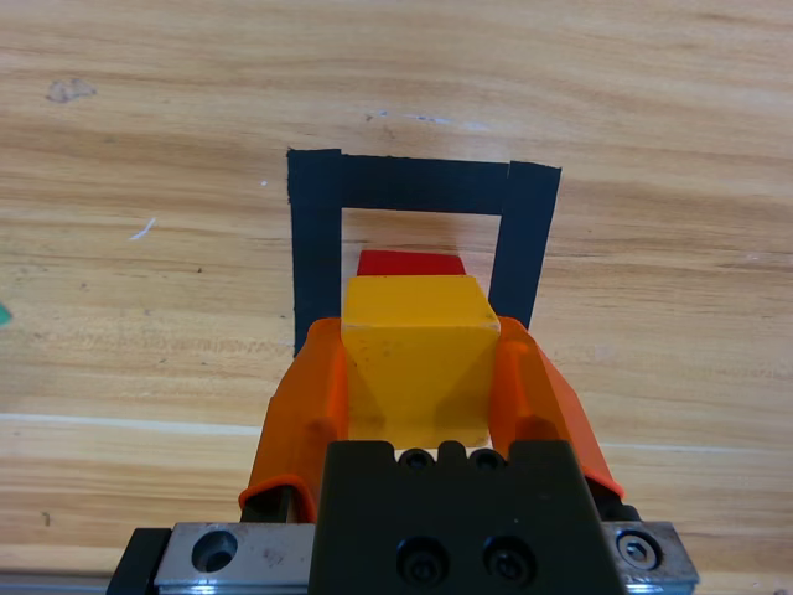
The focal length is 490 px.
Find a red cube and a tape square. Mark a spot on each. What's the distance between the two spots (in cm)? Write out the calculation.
Red cube: pixel (410, 263), depth ≈ 19.2 cm
Tape square: pixel (315, 248), depth ≈ 19.5 cm
Offset in the image plane ≈ 3.9 cm
Depth offset = 19.5 − 19.2 = 0.3 cm
Total distance = √(offset in the image plane² + depth offset²) = √(3.9² + 0.3²) = 3.9 cm
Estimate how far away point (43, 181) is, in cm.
18.3
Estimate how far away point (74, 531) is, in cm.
26.5
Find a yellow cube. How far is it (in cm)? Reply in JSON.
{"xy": [419, 335], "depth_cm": 12.5}
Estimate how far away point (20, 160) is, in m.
0.180
